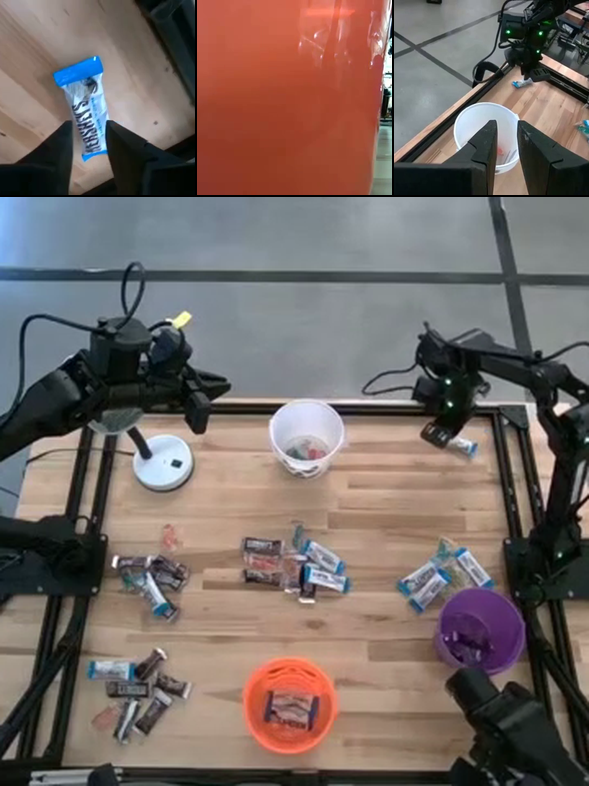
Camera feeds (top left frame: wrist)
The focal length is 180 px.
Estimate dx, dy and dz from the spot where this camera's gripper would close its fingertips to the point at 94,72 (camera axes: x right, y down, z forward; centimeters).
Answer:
(0.2, -3.6, 1.2)

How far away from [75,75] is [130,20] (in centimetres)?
5.0

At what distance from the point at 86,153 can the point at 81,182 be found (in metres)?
0.069

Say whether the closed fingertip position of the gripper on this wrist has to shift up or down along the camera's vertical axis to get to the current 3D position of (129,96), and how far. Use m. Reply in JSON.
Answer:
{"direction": "up", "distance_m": 0.020}

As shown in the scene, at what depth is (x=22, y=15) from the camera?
104mm

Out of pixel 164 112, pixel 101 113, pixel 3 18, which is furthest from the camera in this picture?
pixel 164 112

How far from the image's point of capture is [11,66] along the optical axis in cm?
11.8

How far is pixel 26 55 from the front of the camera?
4.56 inches

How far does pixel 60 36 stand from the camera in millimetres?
114

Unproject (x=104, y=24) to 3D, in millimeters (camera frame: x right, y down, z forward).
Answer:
(4, -47, 115)

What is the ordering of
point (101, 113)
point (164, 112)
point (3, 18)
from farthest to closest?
point (164, 112), point (101, 113), point (3, 18)

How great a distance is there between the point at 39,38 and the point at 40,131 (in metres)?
0.081

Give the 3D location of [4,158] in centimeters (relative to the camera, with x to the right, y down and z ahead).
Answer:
(-9.1, 6.0, 16.0)

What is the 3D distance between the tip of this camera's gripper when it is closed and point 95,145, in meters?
0.041

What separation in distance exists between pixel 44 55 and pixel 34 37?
0.013m

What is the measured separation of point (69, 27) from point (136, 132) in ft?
0.361

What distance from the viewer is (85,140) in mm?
141

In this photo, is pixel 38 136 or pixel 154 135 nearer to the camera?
pixel 38 136

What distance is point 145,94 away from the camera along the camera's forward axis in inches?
5.84

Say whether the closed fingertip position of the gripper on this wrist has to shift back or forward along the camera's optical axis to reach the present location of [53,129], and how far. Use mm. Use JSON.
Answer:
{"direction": "forward", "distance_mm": 43}

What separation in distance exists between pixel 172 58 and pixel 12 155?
0.529ft

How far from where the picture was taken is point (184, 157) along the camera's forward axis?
177mm

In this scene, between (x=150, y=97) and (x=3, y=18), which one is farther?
(x=150, y=97)

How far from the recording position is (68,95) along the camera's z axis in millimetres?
123

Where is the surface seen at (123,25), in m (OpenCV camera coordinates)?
(0.017, -0.047, 0.118)

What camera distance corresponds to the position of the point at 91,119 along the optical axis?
13.3 centimetres

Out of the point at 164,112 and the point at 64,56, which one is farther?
the point at 164,112
